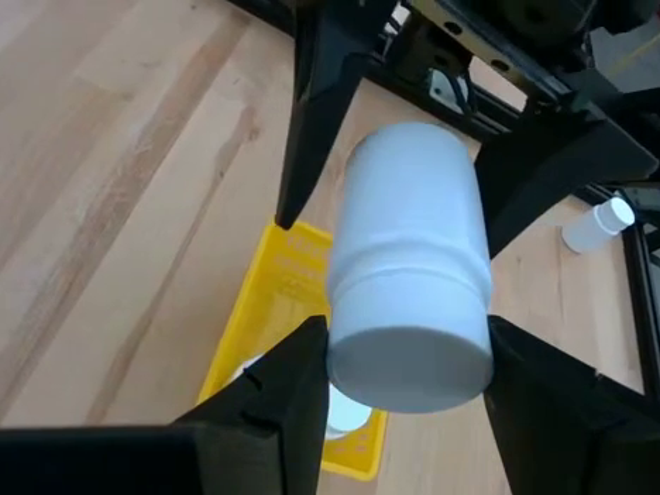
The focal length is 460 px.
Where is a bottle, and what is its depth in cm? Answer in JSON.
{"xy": [409, 358], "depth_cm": 8.9}
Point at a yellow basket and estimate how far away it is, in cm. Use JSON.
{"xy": [281, 295], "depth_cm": 35.7}
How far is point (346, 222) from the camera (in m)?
0.11
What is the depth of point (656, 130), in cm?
14.4
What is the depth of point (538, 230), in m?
0.54
